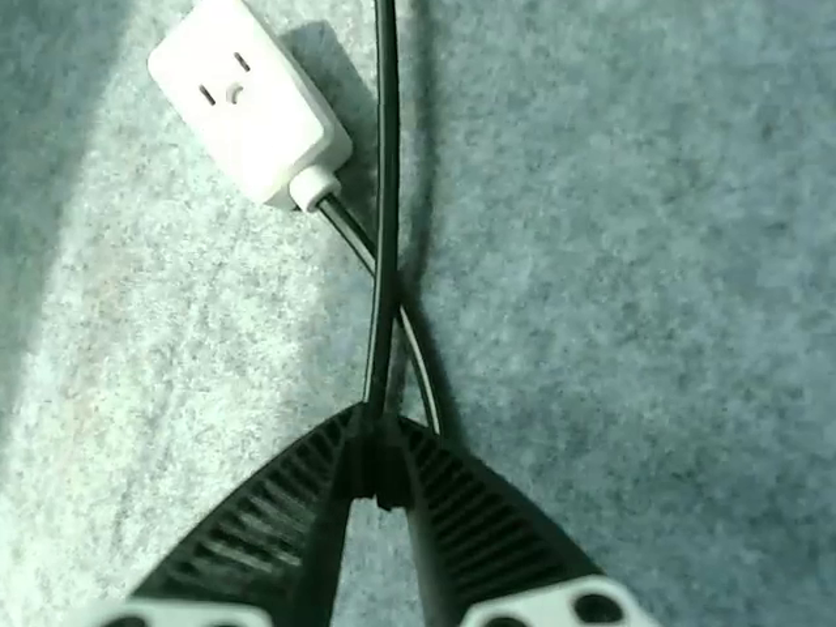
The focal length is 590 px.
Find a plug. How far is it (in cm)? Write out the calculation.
Position in the image: (244, 97)
Edge pixels: (204, 145), (302, 71)
Span in the image = sqrt((302 - 204)**2 + (145 - 71)**2) = 123 px
Real span ~ 3.1 cm
Depth = focal length * real span / span in the image = 590 * 3.1 / 123 = 14.9 cm
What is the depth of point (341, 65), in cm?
16.4
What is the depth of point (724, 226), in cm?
12.7
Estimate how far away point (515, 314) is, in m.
0.141
